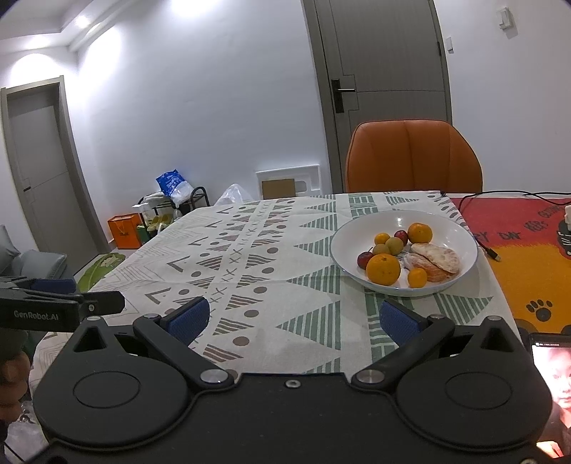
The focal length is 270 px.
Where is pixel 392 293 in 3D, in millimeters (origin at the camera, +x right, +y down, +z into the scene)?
(111, 66, 279)

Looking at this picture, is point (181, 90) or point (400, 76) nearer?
point (400, 76)

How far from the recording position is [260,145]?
70.99 inches

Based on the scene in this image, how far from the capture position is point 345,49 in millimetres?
1383

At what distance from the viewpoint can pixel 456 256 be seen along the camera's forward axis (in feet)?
0.965

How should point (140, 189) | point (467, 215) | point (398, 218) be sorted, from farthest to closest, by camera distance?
point (140, 189)
point (467, 215)
point (398, 218)

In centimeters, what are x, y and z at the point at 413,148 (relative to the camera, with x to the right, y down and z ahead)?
(40.3, -29.1, 79.3)

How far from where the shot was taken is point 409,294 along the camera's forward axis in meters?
0.265

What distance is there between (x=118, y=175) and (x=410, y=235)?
8.688 ft

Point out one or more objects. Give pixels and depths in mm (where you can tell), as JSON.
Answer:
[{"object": "phone", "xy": [551, 389]}, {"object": "white bowl", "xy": [449, 228], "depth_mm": 353}, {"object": "patterned tablecloth", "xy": [267, 257], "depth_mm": 424}, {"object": "peeled citrus", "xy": [437, 258], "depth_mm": 299}, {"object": "orange chair", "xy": [414, 157], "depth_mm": 800}, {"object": "cable", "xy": [492, 253]}]

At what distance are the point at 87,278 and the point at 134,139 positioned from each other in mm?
1335

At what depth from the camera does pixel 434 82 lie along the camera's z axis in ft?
4.419

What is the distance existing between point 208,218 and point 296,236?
27.8 cm

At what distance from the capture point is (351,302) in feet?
1.002

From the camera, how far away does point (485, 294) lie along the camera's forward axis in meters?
0.254

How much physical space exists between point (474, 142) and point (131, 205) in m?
2.838

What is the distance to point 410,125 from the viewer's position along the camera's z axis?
2.630 ft

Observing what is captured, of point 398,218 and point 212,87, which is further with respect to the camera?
point 212,87
